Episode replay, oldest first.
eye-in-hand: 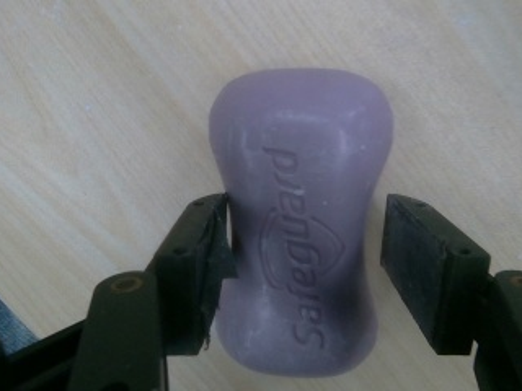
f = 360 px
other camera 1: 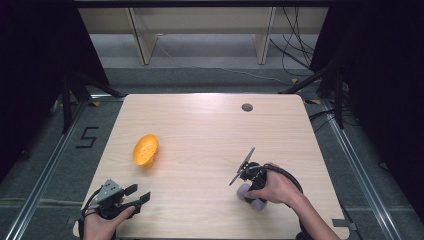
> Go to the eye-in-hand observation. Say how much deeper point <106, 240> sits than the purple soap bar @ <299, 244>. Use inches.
2.2 inches.
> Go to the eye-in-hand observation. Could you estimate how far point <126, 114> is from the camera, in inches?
5.1 inches.
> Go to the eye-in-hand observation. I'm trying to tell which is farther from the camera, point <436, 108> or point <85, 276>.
Point <85, 276>.
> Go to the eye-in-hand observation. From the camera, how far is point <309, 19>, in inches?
4.6 inches.
